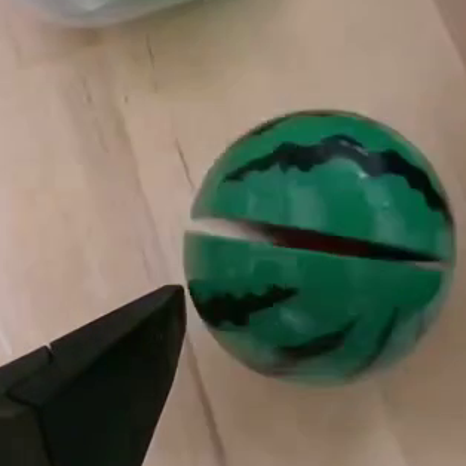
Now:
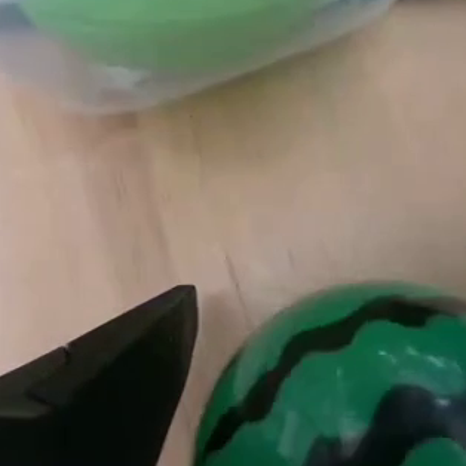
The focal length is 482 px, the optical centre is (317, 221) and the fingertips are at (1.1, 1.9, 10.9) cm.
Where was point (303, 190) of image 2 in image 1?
[236, 97]
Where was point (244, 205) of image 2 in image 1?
[190, 111]
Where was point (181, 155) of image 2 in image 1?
[137, 68]
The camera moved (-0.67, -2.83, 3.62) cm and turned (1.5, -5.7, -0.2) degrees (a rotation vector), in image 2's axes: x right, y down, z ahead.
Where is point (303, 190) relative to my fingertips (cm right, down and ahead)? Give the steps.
In image 1: (236, 97)
Lens distortion: small
With the camera's turn undone = (236, 97) rotated by (-1.5, 5.7, 0.2) degrees = (285, 112)
Disparity in y = 112 - 190 = -78 px
Pixels from centre = 112 - 221 = -109 px
Depth = (focal length * move down - pixels from centre * move ahead) / disparity = (482 * (-2.83) - (-109) * 3.62) / (-78) = (-1364.06 - (-394.58)) / (-78) = -969.48 / (-78) = 12.4 cm
Right of the camera = (x - centre x) * depth / focal length = (303 - 317) * 12.4 / 482 = -0.4 cm
Down from the camera = (y - centre y) * depth / focal length = (190 - 221) * 12.4 / 482 = -0.8 cm
From the fingertips = (right, down, depth) - fingertips = (-0.4, -0.8, 12.4) - (1.1, 1.9, 10.9) = (-1.5, -2.7, 1.5) cm
If I closed now, would that point be between the fingertips? no
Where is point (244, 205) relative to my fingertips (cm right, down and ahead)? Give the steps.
In image 1: (190, 111)
Lens distortion: small
With the camera's turn undone = (190, 111) rotated by (-1.5, 5.7, 0.2) degrees = (241, 126)
Disparity in y = 126 - 205 = -79 px
Pixels from centre = 126 - 221 = -95 px
Depth = (focal length * move down - pixels from centre * move ahead) / disparity = (482 * (-2.83) - (-95) * 3.62) / (-79) = (-1364.06 - (-343.9)) / (-79) = -1020.16 / (-79) = 12.9 cm
Right of the camera = (x - centre x) * depth / focal length = (244 - 317) * 12.9 / 482 = -2.0 cm
Down from the camera = (y - centre y) * depth / focal length = (205 - 221) * 12.9 / 482 = -0.4 cm
From the fingertips = (right, down, depth) - fingertips = (-2.0, -0.4, 12.9) - (1.1, 1.9, 10.9) = (-3.1, -2.3, 2.0) cm
If I closed now, would that point be between the fingertips? no
